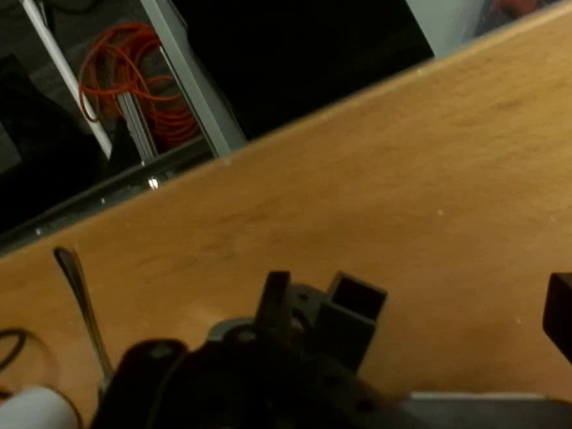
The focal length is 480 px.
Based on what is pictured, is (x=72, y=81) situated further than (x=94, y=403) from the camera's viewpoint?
Yes

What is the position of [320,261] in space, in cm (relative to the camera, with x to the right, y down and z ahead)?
(2.0, 2.7, 27.8)

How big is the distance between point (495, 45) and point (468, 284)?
0.396ft

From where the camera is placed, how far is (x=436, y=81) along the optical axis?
223 millimetres

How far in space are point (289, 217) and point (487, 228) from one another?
0.356 feet

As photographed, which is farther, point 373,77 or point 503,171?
point 373,77

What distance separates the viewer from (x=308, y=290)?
279 mm

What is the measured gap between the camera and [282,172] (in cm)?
26.9

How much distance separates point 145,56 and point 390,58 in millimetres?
1172

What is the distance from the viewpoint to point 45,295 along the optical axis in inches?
14.82

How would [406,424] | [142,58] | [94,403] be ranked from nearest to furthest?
[406,424]
[94,403]
[142,58]

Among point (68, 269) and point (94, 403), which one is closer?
point (68, 269)

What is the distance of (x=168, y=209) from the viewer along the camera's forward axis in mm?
305

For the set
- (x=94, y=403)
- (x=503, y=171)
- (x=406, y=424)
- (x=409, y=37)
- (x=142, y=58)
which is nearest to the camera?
(x=406, y=424)

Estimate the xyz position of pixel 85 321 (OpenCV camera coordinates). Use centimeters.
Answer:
(-14.7, 8.0, 36.7)

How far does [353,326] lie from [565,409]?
159 millimetres

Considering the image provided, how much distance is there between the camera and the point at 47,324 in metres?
0.387

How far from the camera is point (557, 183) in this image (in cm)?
21.6

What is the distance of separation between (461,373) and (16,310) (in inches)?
13.28

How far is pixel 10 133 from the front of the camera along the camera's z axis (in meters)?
1.603

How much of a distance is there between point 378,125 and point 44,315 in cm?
29.9

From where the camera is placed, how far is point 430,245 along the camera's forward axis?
0.819 feet

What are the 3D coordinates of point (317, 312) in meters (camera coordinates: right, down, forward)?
(0.017, 0.053, 0.258)
